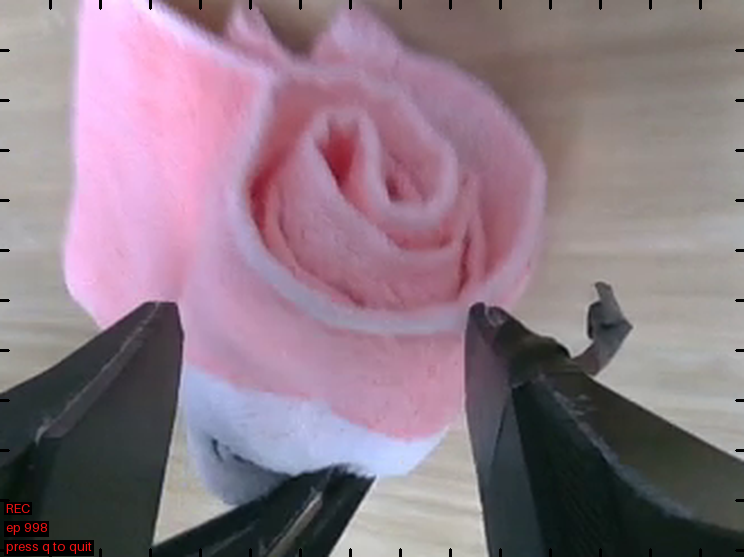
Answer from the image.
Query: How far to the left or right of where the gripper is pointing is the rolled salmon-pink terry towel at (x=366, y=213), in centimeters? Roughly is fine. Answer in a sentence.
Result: Centering the tool tip on the rolled salmon-pink terry towel at (x=366, y=213) calls for a sideways translation of 1 cm to the right.
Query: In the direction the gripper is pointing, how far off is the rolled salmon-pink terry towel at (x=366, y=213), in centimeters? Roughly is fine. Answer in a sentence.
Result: The along-axis distance from the fingertips to the rolled salmon-pink terry towel at (x=366, y=213) works out to 3 cm.
